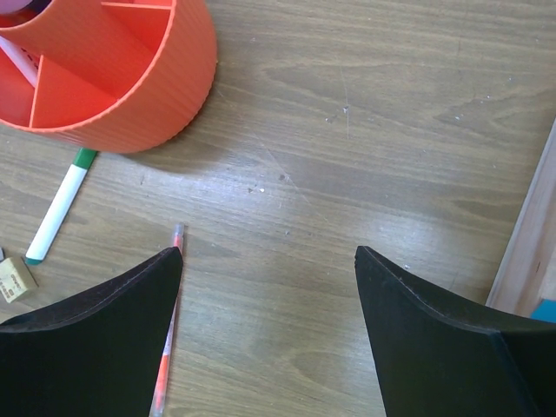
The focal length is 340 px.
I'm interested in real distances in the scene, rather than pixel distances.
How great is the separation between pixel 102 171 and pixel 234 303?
15.7cm

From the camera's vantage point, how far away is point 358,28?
259 millimetres

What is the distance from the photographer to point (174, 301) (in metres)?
0.14

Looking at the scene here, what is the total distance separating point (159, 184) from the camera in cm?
27.8

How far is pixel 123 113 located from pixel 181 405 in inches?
8.84

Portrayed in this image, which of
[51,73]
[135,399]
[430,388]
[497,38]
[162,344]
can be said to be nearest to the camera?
[430,388]

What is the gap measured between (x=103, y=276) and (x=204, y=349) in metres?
0.10

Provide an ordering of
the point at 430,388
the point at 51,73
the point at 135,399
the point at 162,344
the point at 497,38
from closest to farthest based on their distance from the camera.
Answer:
1. the point at 430,388
2. the point at 135,399
3. the point at 162,344
4. the point at 51,73
5. the point at 497,38

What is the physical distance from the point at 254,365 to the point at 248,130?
0.598 feet

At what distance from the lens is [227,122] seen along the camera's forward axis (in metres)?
0.27

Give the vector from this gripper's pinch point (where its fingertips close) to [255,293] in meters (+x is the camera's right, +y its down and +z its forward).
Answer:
(-0.013, 0.044, 0.114)

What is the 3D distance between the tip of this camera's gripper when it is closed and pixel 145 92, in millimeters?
115

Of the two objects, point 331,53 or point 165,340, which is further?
point 331,53

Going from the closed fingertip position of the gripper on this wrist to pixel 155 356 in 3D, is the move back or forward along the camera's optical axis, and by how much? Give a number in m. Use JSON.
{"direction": "back", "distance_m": 0.032}

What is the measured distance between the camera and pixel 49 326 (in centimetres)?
6.9

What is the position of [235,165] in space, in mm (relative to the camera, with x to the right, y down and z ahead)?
(-35, -35, 269)

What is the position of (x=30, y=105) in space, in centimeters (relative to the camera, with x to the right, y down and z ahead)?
(-16.7, -7.0, 22.6)

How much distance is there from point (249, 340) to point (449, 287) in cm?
15.3

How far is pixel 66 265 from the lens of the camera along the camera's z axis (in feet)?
0.94

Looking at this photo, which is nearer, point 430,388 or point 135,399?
point 430,388

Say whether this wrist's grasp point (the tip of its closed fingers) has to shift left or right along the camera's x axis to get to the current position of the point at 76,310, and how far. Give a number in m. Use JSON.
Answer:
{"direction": "left", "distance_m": 0.043}

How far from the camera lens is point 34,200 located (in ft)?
0.97

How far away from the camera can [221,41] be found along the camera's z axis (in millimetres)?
274

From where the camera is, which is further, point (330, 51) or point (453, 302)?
point (330, 51)

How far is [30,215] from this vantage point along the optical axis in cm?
29.5

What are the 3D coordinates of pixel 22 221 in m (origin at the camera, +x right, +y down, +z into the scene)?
(-0.227, 0.010, 0.296)

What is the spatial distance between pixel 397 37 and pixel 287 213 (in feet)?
0.51
